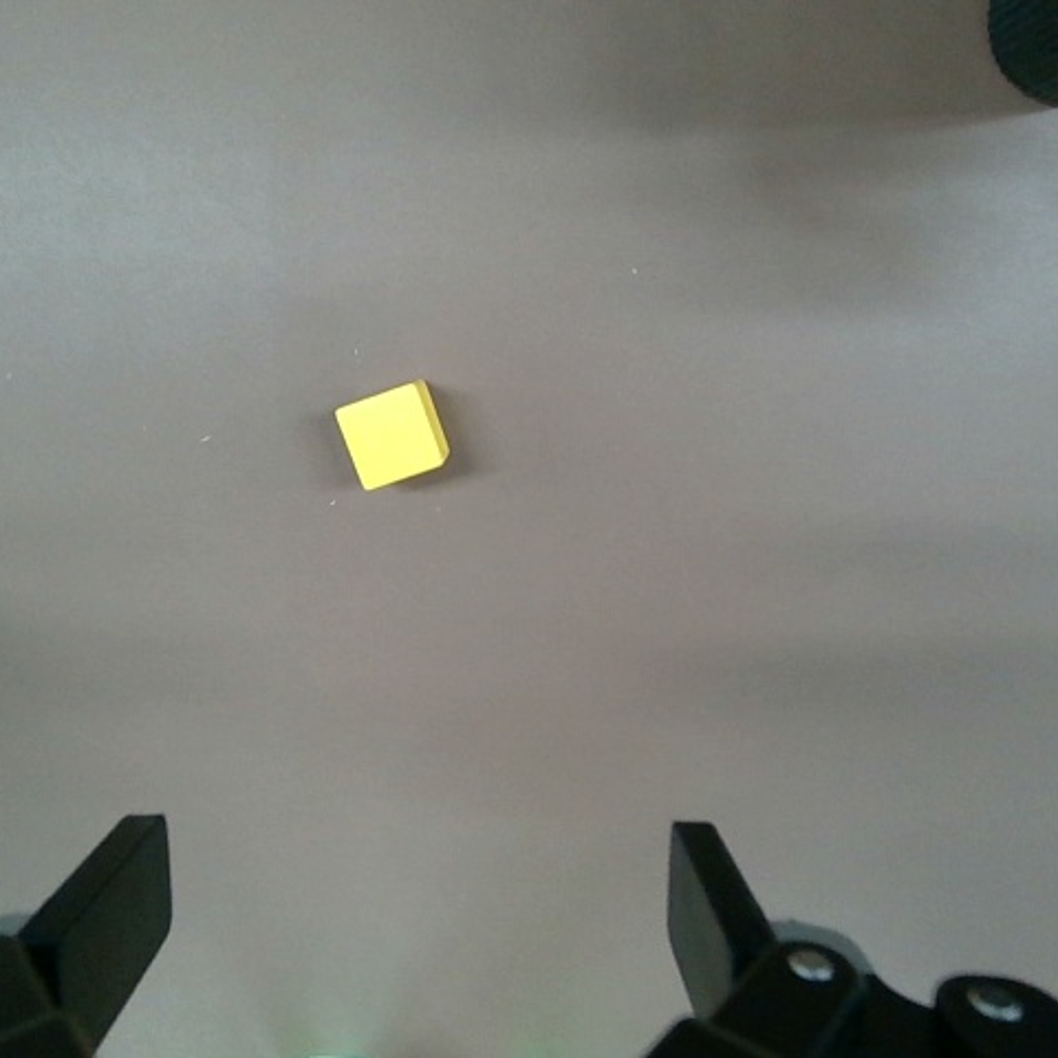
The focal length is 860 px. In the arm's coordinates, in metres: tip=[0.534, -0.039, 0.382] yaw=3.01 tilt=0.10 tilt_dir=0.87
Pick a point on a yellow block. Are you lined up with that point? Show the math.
Yellow block: at (393, 430)
Where the gripper would land: (494, 506)
Gap right in the picture ~ -0.054 m
Gap up in the picture ~ 0.051 m
Picture right, in the arm's axes = (cos(yaw), sin(yaw)) = (cos(3.01), sin(3.01)) = (-0.991, 0.131)
Picture up, in the arm's axes = (-sin(yaw), cos(yaw)) = (-0.131, -0.991)
Move = gap right * picture right + gap up * picture up = -0.054 * (-0.991, 0.131) + 0.051 * (-0.131, -0.991) = (0.047, -0.058) m
Target = tip + move = (0.534, -0.039) + (0.047, -0.058) = (0.581, -0.097) m
Length of the move = sqrt(0.047**2 + (-0.058)**2) = 0.075 m
Lined up (within 0.02 m)? 0.075 >= 0.02, so no
